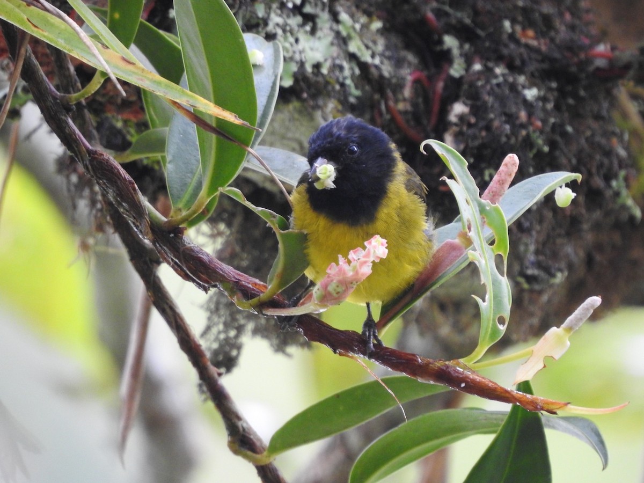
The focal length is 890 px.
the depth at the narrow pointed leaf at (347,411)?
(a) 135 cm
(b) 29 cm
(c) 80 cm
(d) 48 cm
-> (b) 29 cm
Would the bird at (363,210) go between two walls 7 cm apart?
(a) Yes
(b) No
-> (a) Yes
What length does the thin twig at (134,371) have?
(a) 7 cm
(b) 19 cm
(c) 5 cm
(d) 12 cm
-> (a) 7 cm
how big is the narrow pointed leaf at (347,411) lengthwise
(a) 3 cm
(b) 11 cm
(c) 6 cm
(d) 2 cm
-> (c) 6 cm
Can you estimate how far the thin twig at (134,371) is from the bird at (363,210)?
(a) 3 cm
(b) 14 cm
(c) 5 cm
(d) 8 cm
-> (b) 14 cm
